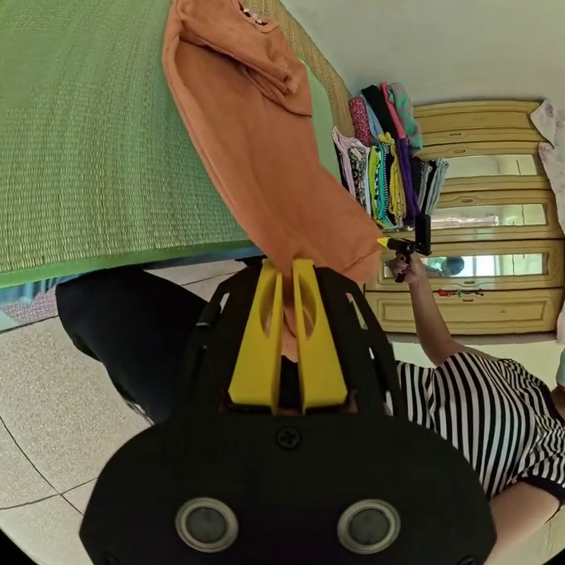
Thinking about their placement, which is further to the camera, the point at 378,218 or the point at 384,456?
the point at 378,218

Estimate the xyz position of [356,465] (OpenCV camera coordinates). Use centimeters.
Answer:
(1.8, 4.5, 4.3)

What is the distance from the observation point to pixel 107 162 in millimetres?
244

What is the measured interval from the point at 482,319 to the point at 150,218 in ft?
7.651

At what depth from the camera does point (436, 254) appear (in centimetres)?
163.3

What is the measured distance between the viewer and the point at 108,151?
240 mm

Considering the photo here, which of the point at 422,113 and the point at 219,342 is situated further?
the point at 422,113

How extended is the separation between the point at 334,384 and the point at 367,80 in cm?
189.4

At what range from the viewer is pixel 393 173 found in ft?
2.965

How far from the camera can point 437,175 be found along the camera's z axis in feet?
3.889

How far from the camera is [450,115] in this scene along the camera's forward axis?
3.953ft

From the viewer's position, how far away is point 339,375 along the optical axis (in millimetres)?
70

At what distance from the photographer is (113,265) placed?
0.265m

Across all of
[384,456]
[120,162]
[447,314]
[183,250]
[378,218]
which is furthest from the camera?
[447,314]

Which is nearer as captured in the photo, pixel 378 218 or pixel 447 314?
pixel 378 218

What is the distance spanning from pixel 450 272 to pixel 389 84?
1588mm

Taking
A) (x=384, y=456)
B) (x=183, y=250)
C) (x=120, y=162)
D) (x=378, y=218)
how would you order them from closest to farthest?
(x=384, y=456) → (x=120, y=162) → (x=183, y=250) → (x=378, y=218)

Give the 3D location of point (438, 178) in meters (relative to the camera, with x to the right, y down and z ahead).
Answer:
(1.054, -0.686, 1.186)

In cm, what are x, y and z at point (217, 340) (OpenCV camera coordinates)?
(-2.5, 2.2, 8.1)

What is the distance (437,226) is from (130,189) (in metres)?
2.032

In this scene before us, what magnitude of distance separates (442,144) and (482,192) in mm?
522

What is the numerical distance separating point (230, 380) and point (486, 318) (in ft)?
7.527

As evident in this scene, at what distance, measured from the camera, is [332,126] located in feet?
3.114
